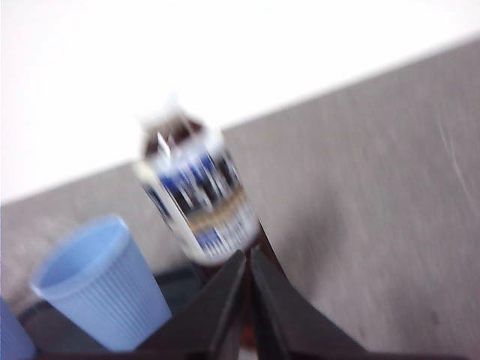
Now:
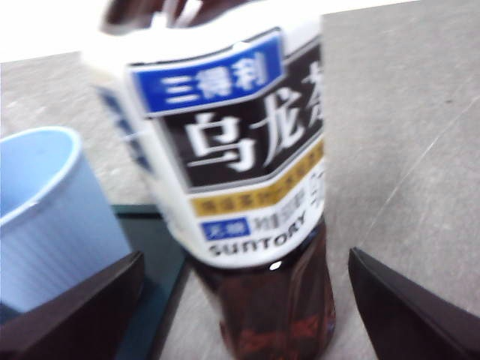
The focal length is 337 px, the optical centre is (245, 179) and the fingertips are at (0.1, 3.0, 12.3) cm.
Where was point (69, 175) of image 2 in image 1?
[127, 246]
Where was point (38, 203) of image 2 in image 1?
[117, 263]
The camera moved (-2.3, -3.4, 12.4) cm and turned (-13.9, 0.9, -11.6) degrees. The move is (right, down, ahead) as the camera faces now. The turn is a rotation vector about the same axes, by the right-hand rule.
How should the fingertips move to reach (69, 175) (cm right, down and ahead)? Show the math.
Match in image 1: (127, 246)
Lens distortion: small
Without the rotation = (127, 246) rotated by (13.9, -0.9, 11.6) degrees = (119, 139)
Shift in x = 119 - 69 = 50 px
Pixels from centre = 119 - 245 = -126 px
Depth = (focal length · move right - pixels from centre · move ahead) / shift = (337 · (-2.3) - (-126) · 12.4) / 50 = (-775.1 - (-1562.4)) / 50 = 787.3 / 50 = 15.7 cm
Right of the camera = (x - centre x) · depth / focal length = (69 - 245) · 15.7 / 337 = -8.2 cm
Down from the camera = (y - centre y) · depth / focal length = (175 - 179) · 15.7 / 337 = -0.2 cm
From the fingertips = (right, down, depth) - fingertips = (-8.2, -0.2, 15.7) - (0.1, 3.0, 12.3) = (-8.3, -3.2, 3.4) cm
If I closed now, would that point be between the fingertips? no
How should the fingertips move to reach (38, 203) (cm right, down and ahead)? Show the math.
Match in image 1: (117, 263)
Lens distortion: small
Without the rotation = (117, 263) rotated by (13.9, -0.9, 11.6) degrees = (108, 153)
Shift in x = 108 - 38 = 70 px
Pixels from centre = 108 - 245 = -137 px
Depth = (focal length · move right - pixels from centre · move ahead) / shift = (337 · (-2.3) - (-137) · 12.4) / 70 = (-775.1 - (-1698.8)) / 70 = 923.7 / 70 = 13.2 cm
Right of the camera = (x - centre x) · depth / focal length = (38 - 245) · 13.2 / 337 = -8.1 cm
Down from the camera = (y - centre y) · depth / focal length = (203 - 179) · 13.2 / 337 = 0.9 cm
From the fingertips = (right, down, depth) - fingertips = (-8.1, 0.9, 13.2) - (0.1, 3.0, 12.3) = (-8.2, -2.1, 0.9) cm
If I closed now, would that point be between the fingertips? no
